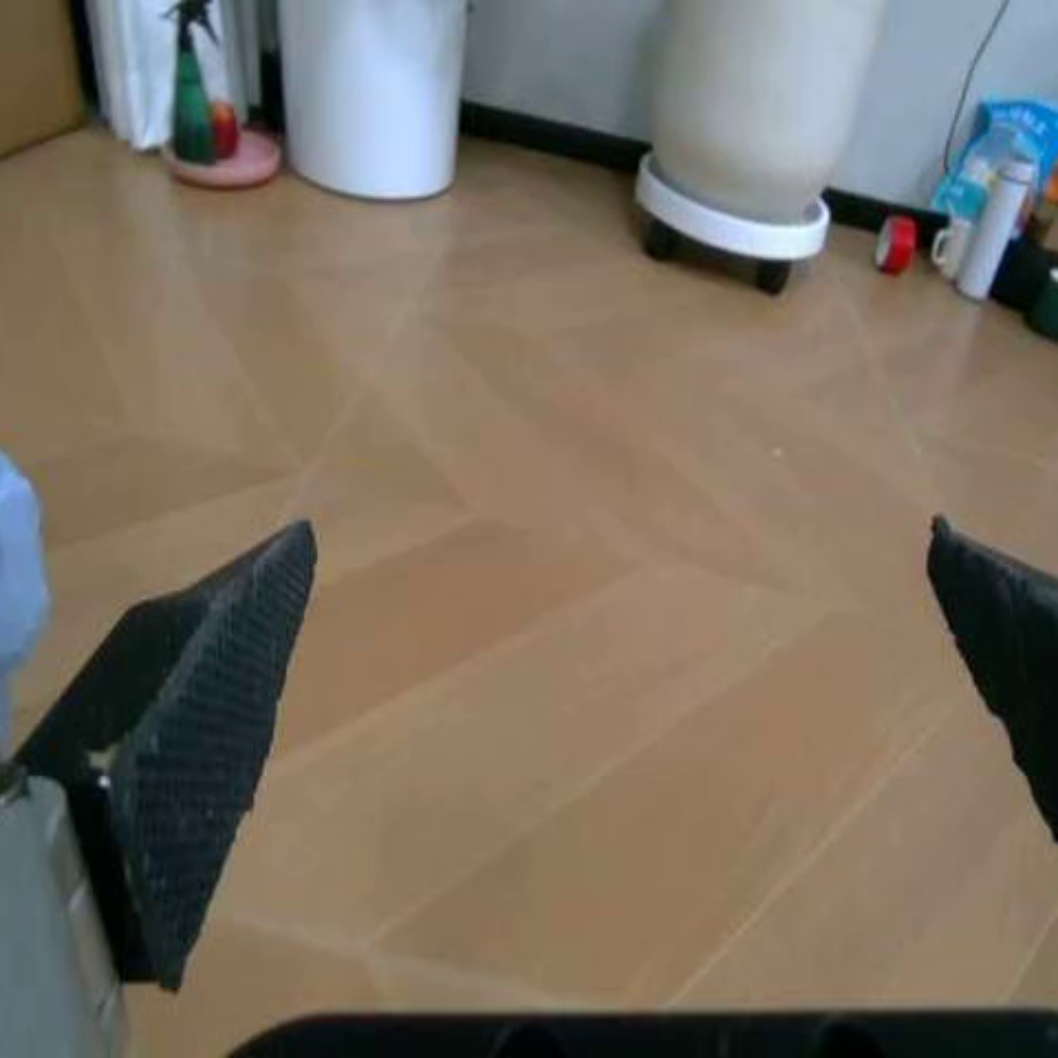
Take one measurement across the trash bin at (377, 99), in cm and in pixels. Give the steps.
Physical size ~ 33.7 cm
Edge pixels: (285, 99), (459, 99)
Size in the image = 459 - 285 = 174 px
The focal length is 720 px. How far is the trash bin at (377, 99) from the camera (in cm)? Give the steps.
Distance = focal length * physical size / size in the image = 720 * 33.7 / 174 = 139.4 cm
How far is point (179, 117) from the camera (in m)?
1.31
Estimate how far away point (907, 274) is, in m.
1.61
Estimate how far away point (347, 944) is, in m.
0.49
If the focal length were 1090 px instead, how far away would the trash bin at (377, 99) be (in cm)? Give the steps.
Distance = focal length * physical size / size in the image = 1090 * 33.7 / 174 = 211.1 cm
